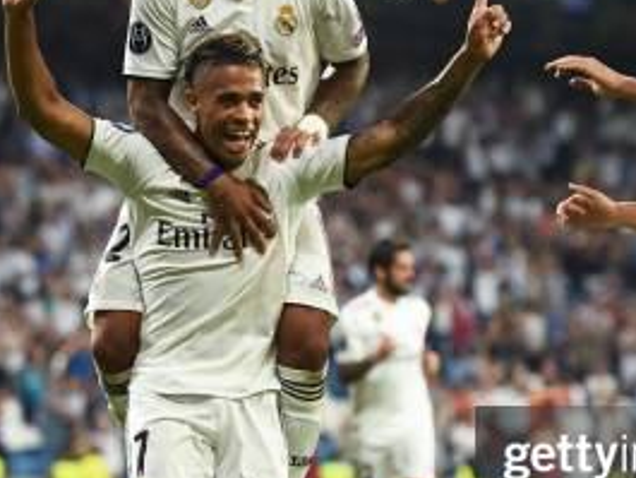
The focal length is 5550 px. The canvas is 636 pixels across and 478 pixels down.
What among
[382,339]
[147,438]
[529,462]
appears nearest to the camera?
[147,438]

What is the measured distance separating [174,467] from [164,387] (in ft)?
1.37

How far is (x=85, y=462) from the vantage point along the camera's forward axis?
68.1 metres

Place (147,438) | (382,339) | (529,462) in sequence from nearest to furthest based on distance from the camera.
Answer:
(147,438)
(382,339)
(529,462)

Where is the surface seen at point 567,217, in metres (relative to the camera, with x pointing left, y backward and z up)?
(-0.90, -20.08, 0.08)

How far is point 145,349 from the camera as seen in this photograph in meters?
19.0

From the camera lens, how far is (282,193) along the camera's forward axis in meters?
19.2

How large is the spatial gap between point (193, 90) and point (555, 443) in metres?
52.1

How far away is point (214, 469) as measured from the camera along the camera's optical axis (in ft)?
61.4

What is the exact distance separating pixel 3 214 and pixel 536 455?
8.59m

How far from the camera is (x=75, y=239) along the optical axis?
75.3 meters

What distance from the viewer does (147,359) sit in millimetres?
18984

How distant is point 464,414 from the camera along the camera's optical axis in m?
71.8

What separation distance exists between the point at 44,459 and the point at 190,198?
5045cm

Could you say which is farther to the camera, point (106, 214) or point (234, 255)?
point (106, 214)

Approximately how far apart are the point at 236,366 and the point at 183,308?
0.27m

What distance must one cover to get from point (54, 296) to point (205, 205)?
53.9 meters

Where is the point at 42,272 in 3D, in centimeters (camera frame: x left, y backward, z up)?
(366, -7358, -45)

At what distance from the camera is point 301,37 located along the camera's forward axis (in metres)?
20.9

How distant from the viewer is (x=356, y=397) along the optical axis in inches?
1690

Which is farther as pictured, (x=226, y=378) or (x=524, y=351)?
(x=524, y=351)

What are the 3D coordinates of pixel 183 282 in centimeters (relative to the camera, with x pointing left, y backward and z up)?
(46, -1894, -15)

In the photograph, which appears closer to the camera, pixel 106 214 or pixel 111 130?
pixel 111 130
